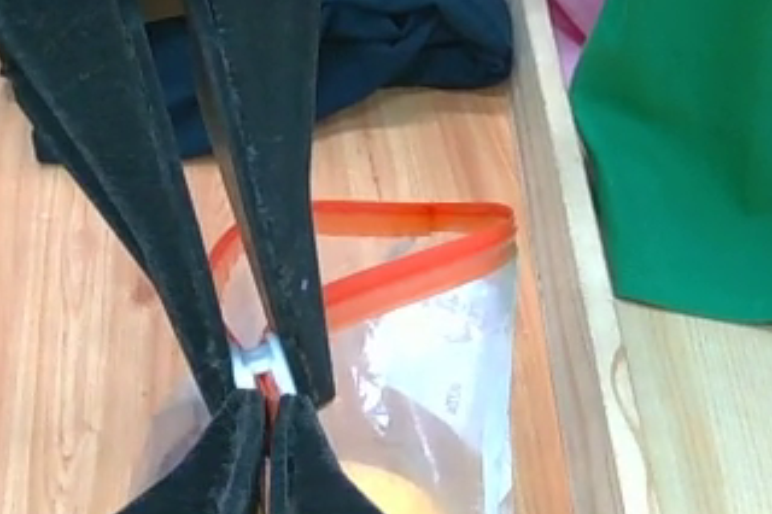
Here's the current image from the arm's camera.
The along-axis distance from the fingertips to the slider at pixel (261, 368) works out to 0.008 metres.
